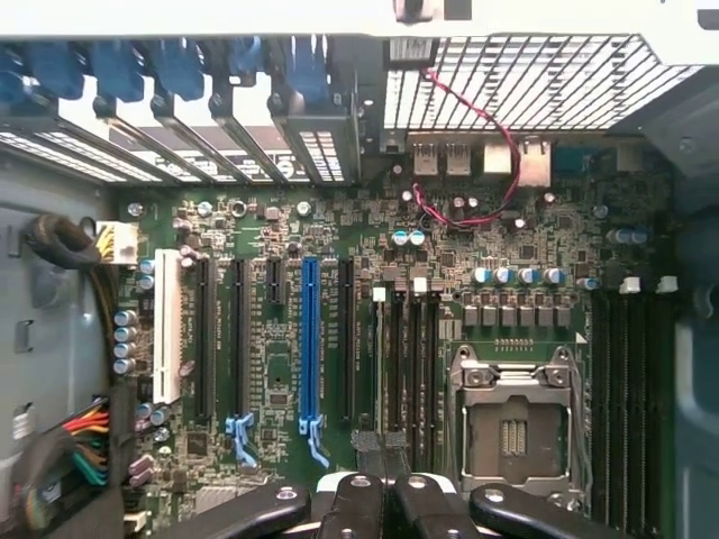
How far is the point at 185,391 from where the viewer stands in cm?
26.0

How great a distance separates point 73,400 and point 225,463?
0.089m

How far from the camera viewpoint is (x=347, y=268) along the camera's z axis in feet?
0.824

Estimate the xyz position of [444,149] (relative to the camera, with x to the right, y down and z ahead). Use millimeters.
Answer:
(48, -70, 247)

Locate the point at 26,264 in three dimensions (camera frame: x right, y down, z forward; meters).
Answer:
(-0.154, -0.005, 0.203)

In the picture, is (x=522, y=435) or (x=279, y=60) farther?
(x=522, y=435)

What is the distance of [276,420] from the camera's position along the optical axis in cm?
25.8

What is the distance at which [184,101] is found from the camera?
14.9 cm

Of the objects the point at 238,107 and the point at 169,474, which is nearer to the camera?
the point at 238,107

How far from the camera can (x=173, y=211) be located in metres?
0.262

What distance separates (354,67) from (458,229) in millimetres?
128

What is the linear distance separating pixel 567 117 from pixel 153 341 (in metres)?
0.253

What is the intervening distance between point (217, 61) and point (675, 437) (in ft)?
0.982

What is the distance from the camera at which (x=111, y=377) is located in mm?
265

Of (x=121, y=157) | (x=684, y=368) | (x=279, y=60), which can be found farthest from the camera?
(x=684, y=368)

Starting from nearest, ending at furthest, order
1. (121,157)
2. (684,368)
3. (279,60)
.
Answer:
(279,60)
(121,157)
(684,368)

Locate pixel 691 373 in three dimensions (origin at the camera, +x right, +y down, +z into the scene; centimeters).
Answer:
(18.7, 5.5, 24.5)

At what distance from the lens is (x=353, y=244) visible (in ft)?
0.850

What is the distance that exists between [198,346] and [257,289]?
0.046m

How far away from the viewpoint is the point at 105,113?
0.154 m

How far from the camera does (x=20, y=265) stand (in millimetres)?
200

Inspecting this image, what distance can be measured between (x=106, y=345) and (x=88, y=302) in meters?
0.030

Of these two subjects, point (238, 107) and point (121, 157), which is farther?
point (121, 157)
